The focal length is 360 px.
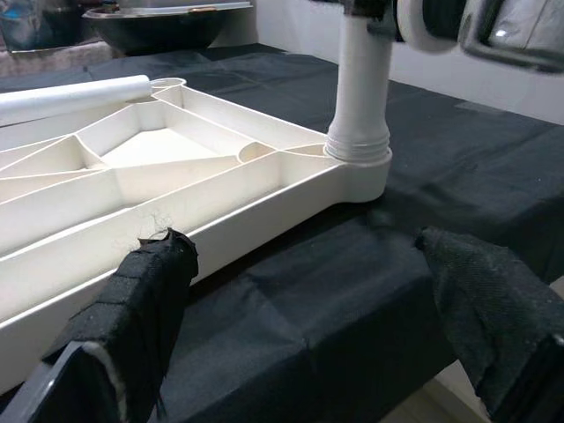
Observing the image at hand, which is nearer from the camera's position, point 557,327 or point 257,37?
point 557,327

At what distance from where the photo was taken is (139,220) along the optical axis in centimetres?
18.2

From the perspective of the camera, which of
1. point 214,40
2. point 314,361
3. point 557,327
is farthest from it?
point 214,40

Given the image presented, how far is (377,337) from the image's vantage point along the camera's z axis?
0.20 metres

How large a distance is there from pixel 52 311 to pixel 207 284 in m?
0.08

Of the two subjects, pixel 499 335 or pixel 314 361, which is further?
pixel 314 361

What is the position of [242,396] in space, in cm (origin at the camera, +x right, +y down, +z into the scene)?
(-1.7, 8.1, 15.6)

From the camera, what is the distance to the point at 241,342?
6.61 inches

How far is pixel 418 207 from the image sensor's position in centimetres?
26.5

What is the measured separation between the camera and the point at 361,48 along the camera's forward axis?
0.23 meters

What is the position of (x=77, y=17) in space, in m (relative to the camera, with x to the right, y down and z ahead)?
(-0.570, -0.544, 0.986)

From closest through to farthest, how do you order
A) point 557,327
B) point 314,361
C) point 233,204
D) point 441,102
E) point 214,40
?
point 557,327 < point 314,361 < point 233,204 < point 441,102 < point 214,40

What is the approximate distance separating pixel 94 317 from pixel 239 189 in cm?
19.5

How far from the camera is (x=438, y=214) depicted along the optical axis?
10.10 inches

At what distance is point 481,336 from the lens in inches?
2.93

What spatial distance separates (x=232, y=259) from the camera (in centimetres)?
22.2

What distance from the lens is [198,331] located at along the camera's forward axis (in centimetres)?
17.4

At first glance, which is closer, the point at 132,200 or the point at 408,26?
the point at 408,26

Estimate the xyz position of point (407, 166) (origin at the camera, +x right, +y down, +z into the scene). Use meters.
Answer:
(0.114, -0.041, 0.325)

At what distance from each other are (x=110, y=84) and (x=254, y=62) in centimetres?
42.6

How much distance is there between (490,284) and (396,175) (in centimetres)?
24.7

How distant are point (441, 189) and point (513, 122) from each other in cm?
24.9

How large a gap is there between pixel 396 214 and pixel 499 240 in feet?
0.24
